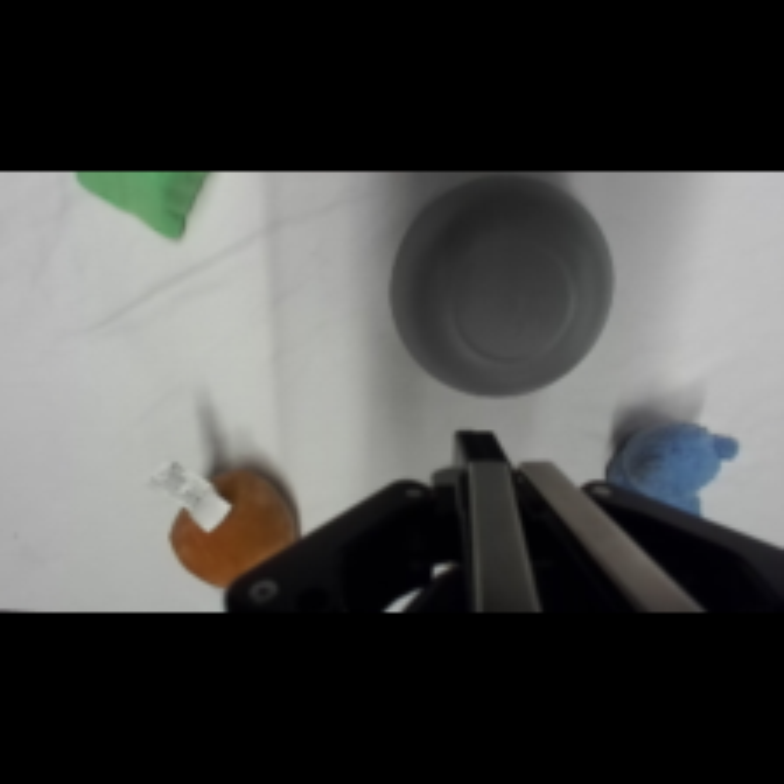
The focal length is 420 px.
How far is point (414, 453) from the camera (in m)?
0.397
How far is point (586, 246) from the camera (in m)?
0.285
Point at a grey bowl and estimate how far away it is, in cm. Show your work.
Pixel: (505, 285)
Edges: (390, 288), (610, 288)
Size in pixels = 610 - 390 = 220 px
Actual size ≈ 16.0 cm
Distance from the camera = focal length × actual size / size in pixels = 420 × 16.0 / 220 = 30.5 cm
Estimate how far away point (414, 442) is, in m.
0.394
